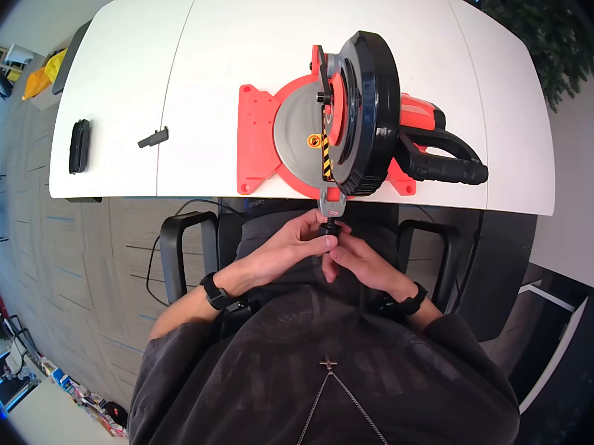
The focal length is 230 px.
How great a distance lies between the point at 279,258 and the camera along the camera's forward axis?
0.972 ft

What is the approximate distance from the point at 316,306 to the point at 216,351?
172 mm

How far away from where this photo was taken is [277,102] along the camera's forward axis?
270 mm

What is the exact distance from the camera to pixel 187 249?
116.4cm

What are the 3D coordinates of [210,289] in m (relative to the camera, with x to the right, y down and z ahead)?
(-0.130, 0.102, 0.318)

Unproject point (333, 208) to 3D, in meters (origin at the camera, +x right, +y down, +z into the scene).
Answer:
(0.048, -0.018, 0.297)

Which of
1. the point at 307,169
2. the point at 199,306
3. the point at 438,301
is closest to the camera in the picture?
the point at 307,169

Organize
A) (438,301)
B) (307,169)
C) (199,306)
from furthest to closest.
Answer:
(438,301)
(199,306)
(307,169)

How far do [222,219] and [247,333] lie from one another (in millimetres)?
348

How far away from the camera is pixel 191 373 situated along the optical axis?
217 millimetres

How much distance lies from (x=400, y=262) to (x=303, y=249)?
40.1 cm

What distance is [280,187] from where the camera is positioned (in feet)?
1.070

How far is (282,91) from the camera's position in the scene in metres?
0.278

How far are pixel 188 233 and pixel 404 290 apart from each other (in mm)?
1125

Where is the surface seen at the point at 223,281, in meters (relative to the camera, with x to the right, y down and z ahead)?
(-0.108, 0.087, 0.317)

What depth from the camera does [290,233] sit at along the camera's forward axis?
318mm

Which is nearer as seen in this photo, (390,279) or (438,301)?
(390,279)

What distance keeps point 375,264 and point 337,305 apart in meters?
0.102

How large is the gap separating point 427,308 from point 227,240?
0.480 m

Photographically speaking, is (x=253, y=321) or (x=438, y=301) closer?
(x=253, y=321)

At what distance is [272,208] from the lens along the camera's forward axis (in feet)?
1.477

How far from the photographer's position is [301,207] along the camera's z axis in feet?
1.474
